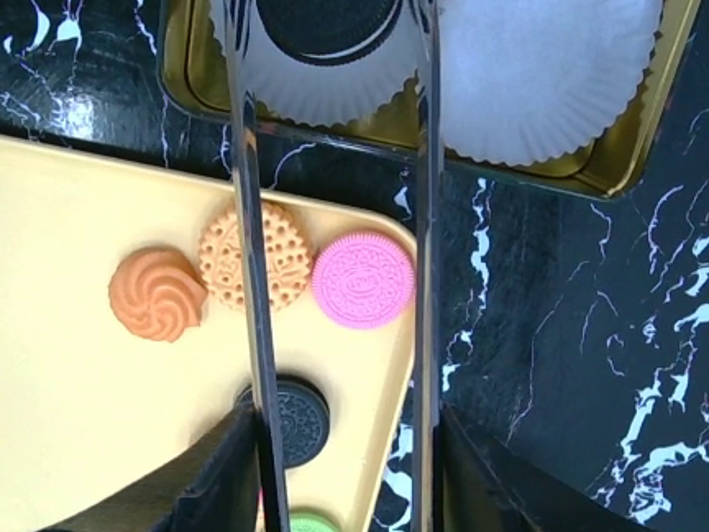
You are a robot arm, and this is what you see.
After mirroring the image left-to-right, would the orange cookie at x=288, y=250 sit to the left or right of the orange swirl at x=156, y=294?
left

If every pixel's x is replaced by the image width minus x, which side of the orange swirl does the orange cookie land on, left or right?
left

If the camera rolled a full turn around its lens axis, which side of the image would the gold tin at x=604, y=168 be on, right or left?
right

